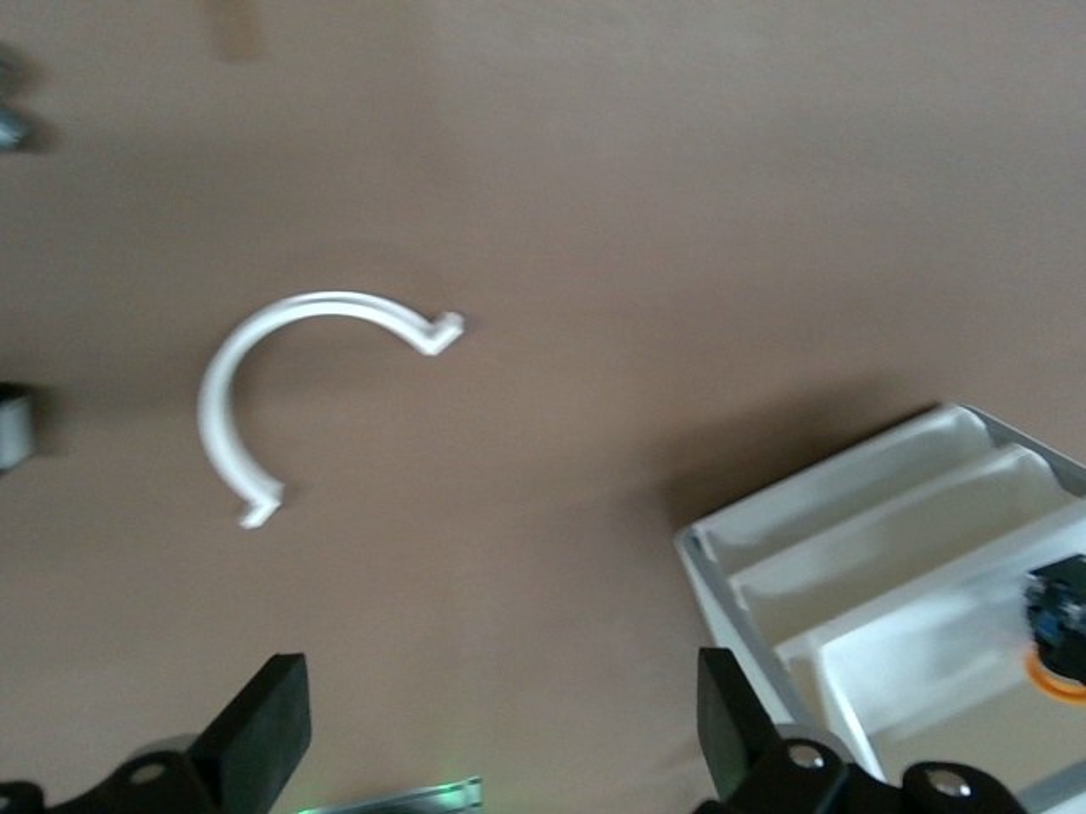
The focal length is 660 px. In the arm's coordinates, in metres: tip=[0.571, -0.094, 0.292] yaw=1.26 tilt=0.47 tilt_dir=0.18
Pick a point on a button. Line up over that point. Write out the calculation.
Button: at (1061, 638)
Spot straight below the gripper: (421, 295)
Offset right in the image ≈ 0.348 m
Offset up in the image ≈ -0.179 m
Image right, in the arm's axes = (cos(yaw), sin(yaw)) = (cos(1.26), sin(1.26)) = (0.306, 0.952)
Image up, in the arm's axes = (-sin(yaw), cos(yaw)) = (-0.952, 0.306)
Move = offset right * image right + offset up * image up = 0.348 * (0.306, 0.952) + (-0.179) * (-0.952, 0.306) = (0.277, 0.277) m
Goal = tip + move = (0.571, -0.094) + (0.277, 0.277) = (0.848, 0.183) m
Length of the move = sqrt(0.277^2 + 0.277^2) = 0.392 m
Lined up already (within 0.02 m)? 0.392 >= 0.02, so no
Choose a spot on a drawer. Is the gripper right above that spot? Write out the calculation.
Drawer: at (917, 655)
Spot straight below the gripper: (421, 295)
Offset right in the image ≈ 0.279 m
Offset up in the image ≈ -0.205 m
Image right, in the arm's axes = (cos(yaw), sin(yaw)) = (cos(1.26), sin(1.26)) = (0.306, 0.952)
Image up, in the arm's axes = (-sin(yaw), cos(yaw)) = (-0.952, 0.306)
Move = offset right * image right + offset up * image up = 0.279 * (0.306, 0.952) + (-0.205) * (-0.952, 0.306) = (0.281, 0.203) m
Goal = tip + move = (0.571, -0.094) + (0.281, 0.203) = (0.852, 0.109) m
Length of the move = sqrt(0.281^2 + 0.203^2) = 0.347 m
Lined up (within 0.02 m)? 0.347 >= 0.02, so no
